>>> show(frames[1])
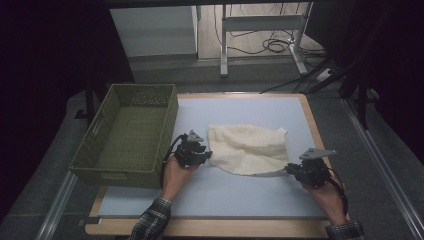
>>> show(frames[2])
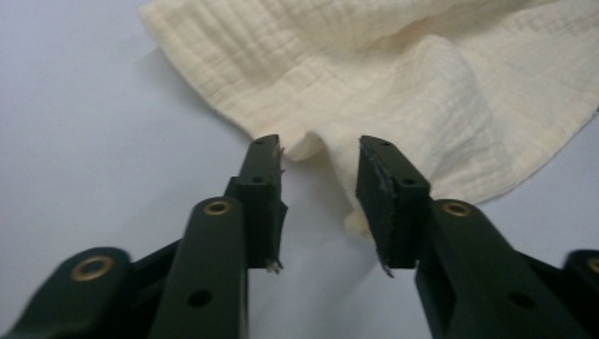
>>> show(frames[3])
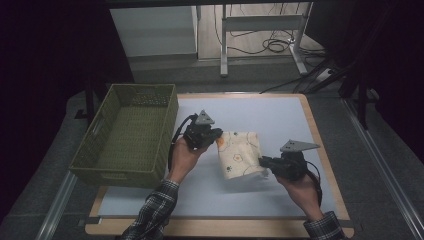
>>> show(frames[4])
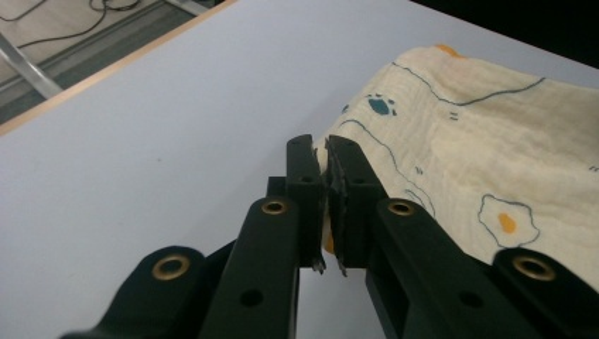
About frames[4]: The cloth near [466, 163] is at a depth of 22.6 centimeters.
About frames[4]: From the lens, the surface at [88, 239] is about 21.8 centimeters away.
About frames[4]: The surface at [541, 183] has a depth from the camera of 21.2 centimeters.
